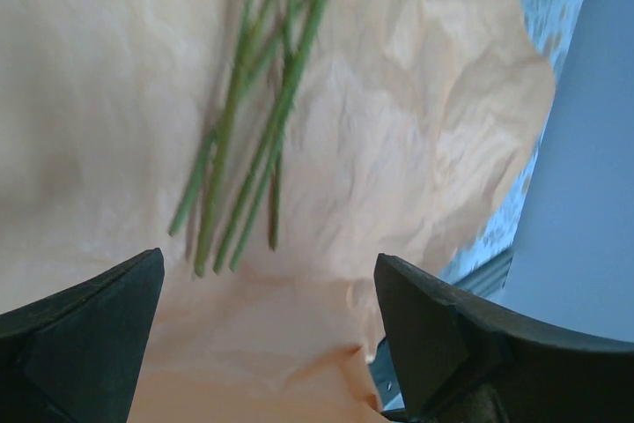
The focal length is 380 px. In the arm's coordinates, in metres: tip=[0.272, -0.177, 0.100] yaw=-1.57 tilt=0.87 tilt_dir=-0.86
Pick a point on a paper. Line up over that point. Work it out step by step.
Paper: pixel (62, 100)
Where the gripper would land: (164, 208)
Error right in the image ≈ -0.044 m
Error up in the image ≈ 0.059 m
Image right, in the arm's axes = (cos(yaw), sin(yaw)) = (cos(-1.57), sin(-1.57)) = (0.001, -1.000)
Image up, in the arm's axes = (-sin(yaw), cos(yaw)) = (1.000, 0.001)
Move = error right × image right + error up × image up = -0.044 × (0.001, -1.000) + 0.059 × (1.000, 0.001) = (0.059, 0.044) m
New position = tip + move = (0.272, -0.177) + (0.059, 0.044) = (0.331, -0.133) m
Distance to move = √(0.059² + 0.044²) = 0.074 m
Lined up to begin with (within 0.02 m)? 0.074 ≥ 0.02, so no
